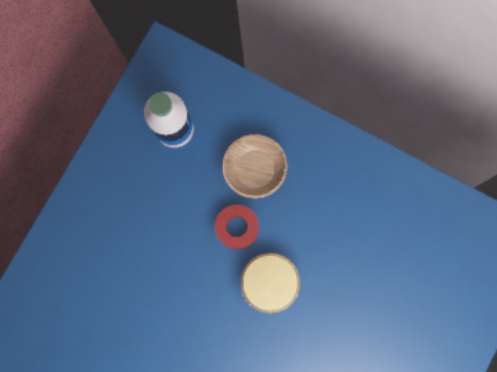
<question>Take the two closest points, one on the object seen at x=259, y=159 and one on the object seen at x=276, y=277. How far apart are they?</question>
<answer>82 mm.</answer>
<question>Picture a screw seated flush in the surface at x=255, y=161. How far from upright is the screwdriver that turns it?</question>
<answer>0°.</answer>
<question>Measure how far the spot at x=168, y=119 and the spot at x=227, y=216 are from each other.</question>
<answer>171 mm.</answer>
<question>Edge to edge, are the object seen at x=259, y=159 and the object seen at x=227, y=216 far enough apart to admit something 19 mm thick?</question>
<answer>No.</answer>
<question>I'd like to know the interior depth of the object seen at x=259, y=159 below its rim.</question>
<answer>23 mm.</answer>
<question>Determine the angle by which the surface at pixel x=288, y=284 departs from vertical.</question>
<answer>90°.</answer>
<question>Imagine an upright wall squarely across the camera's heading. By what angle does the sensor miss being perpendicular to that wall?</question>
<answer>10°.</answer>
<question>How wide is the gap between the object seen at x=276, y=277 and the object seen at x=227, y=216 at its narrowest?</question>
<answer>22 mm.</answer>
